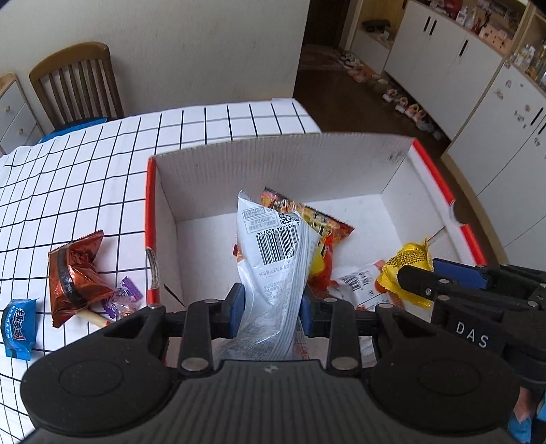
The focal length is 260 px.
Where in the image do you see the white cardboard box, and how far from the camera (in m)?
(273, 160), 0.236 m

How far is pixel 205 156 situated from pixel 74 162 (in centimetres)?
28.5

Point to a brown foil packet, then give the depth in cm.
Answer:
(77, 273), 18.7 cm

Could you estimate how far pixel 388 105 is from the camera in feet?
6.033

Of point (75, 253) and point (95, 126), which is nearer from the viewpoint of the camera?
point (75, 253)

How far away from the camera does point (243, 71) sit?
965mm

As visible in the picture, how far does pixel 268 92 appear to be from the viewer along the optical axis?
110.1 cm

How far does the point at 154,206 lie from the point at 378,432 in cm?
18.8

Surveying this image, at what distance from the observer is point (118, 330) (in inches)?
2.88

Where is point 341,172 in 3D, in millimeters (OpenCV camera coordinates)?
(79, -62, 275)

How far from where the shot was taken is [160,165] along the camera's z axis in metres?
0.200

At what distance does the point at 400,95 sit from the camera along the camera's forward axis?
5.836ft

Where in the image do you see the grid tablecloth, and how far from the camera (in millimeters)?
(102,170), 310 millimeters

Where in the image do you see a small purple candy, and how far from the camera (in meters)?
[127,293], 0.228 meters

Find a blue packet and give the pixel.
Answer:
(18, 328)

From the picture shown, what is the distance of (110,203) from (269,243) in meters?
0.255

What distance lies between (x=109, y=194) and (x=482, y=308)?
38.8cm

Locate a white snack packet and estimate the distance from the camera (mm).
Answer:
(276,252), 140 mm

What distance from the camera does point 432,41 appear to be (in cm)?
120.3

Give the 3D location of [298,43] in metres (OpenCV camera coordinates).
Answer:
(0.121, -0.797, 0.894)

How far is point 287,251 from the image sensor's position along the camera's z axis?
139 millimetres

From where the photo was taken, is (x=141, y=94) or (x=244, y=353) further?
(x=141, y=94)

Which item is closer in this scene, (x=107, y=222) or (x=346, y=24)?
(x=107, y=222)
